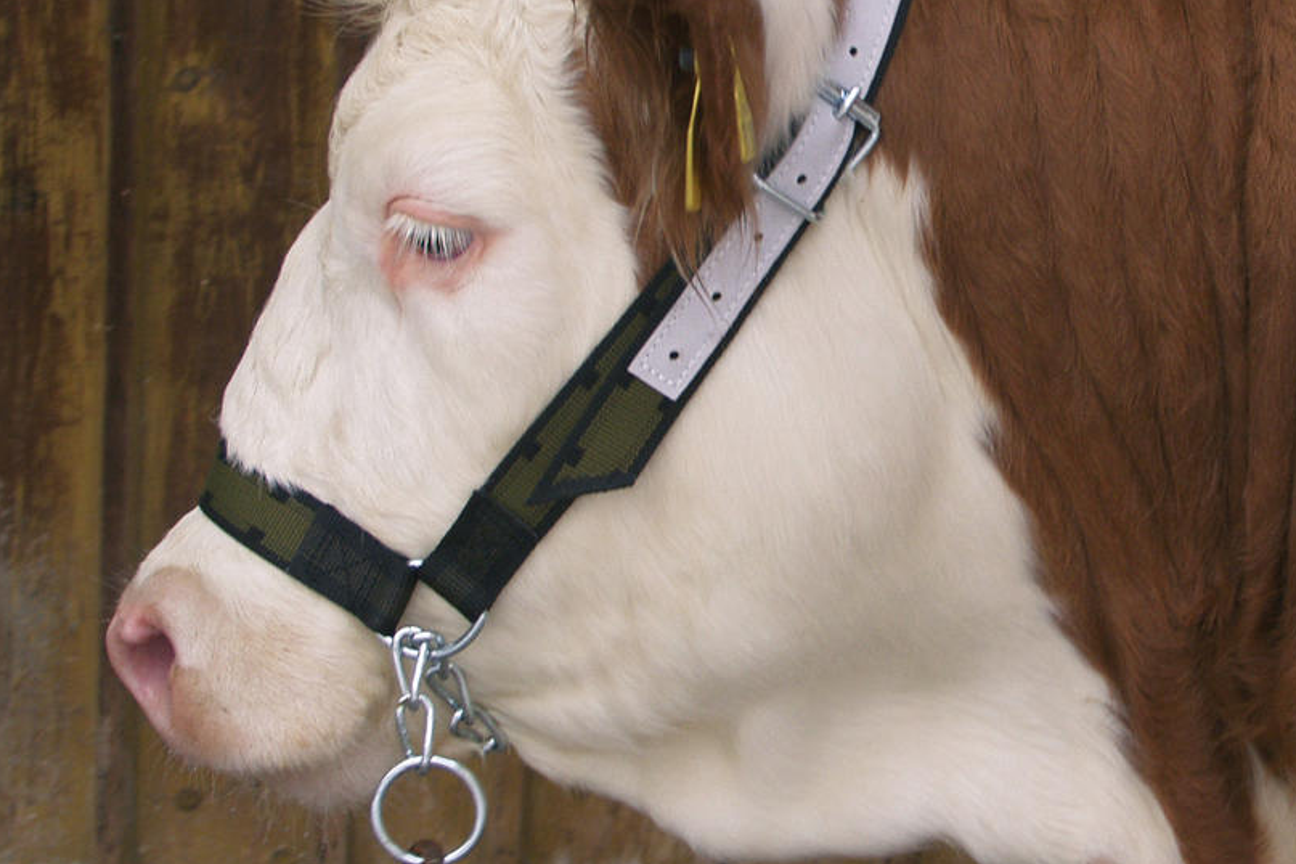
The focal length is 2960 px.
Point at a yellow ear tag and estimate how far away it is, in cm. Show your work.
Pixel: (692, 143)
Edges: (689, 211), (696, 58)
Apparent span = √((696 - 689)² + (211 - 58)²) = 153 px
Real span ≈ 6.7 cm
Depth = focal length × real span / apparent span = 2960 × 6.7 / 153 = 129.6 cm
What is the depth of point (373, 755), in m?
1.478
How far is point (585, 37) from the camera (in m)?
1.334
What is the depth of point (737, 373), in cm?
134.7
